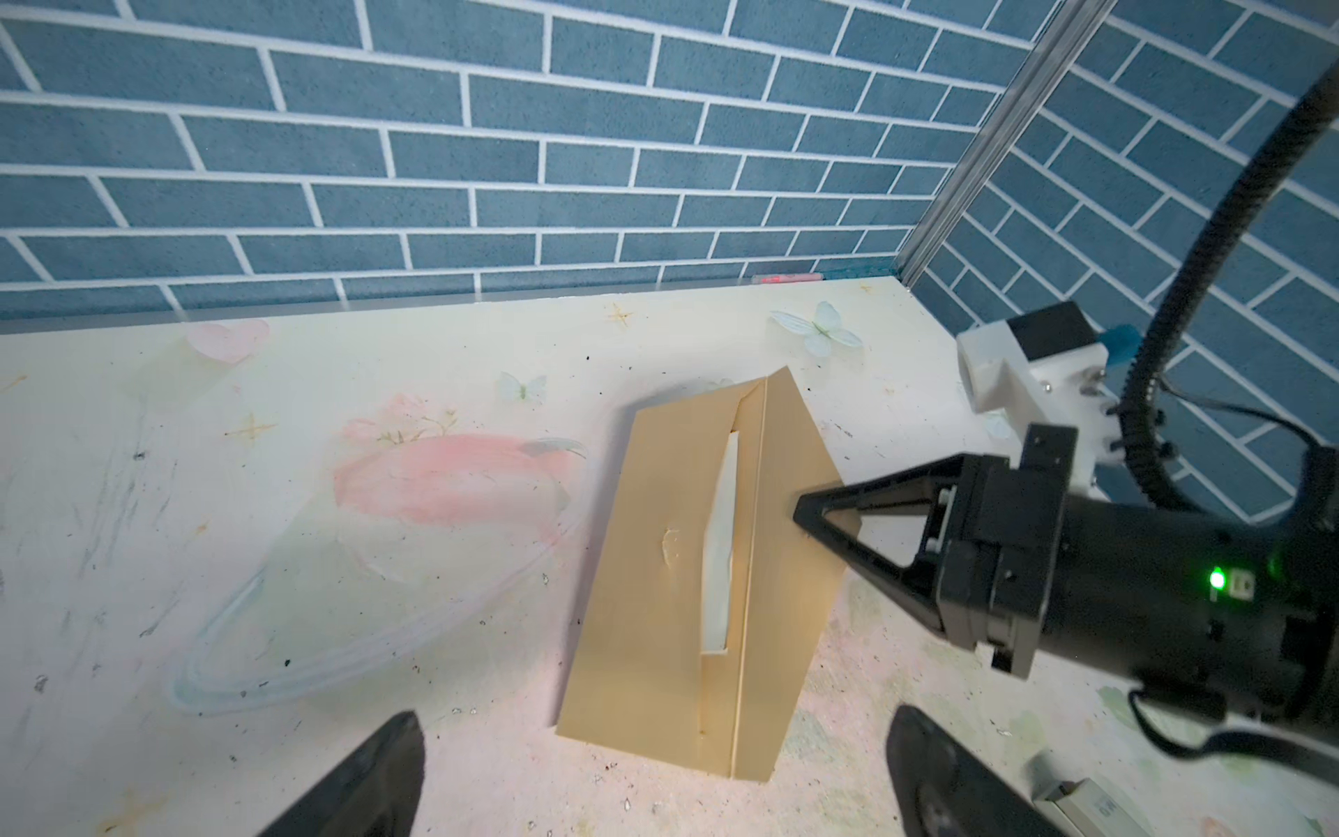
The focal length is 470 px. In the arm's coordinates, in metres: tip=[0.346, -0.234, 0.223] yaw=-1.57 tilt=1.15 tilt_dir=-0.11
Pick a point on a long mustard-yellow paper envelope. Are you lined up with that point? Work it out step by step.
Long mustard-yellow paper envelope: pixel (653, 579)
Spot straight below the gripper: (549, 812)
Offset right in the image ≈ 0.044 m
Offset up in the image ≈ 0.105 m
Image right, in the arm's axes = (cos(yaw), sin(yaw)) = (cos(-1.57), sin(-1.57)) = (0.001, -1.000)
Image up, in the arm's axes = (-sin(yaw), cos(yaw)) = (1.000, 0.001)
Move = offset right · image right + offset up · image up = 0.044 · (0.001, -1.000) + 0.105 · (1.000, 0.001) = (0.105, -0.044) m
Target = tip + move = (0.346, -0.234) + (0.105, -0.044) = (0.451, -0.278) m
Distance to move = √(0.105² + (-0.044)²) = 0.114 m
Lined up (within 0.02 m)? 0.114 ≥ 0.02, so no
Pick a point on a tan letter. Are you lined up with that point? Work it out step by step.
Tan letter: pixel (724, 536)
Spot straight below the gripper: (549, 812)
Offset right in the image ≈ 0.082 m
Offset up in the image ≈ 0.124 m
Image right, in the arm's axes = (cos(yaw), sin(yaw)) = (cos(-1.57), sin(-1.57)) = (0.001, -1.000)
Image up, in the arm's axes = (-sin(yaw), cos(yaw)) = (1.000, 0.001)
Move = offset right · image right + offset up · image up = 0.082 · (0.001, -1.000) + 0.124 · (1.000, 0.001) = (0.124, -0.082) m
Target = tip + move = (0.346, -0.234) + (0.124, -0.082) = (0.470, -0.316) m
Distance to move = √(0.124² + (-0.082)²) = 0.149 m
Lined up (within 0.02 m)? 0.149 ≥ 0.02, so no
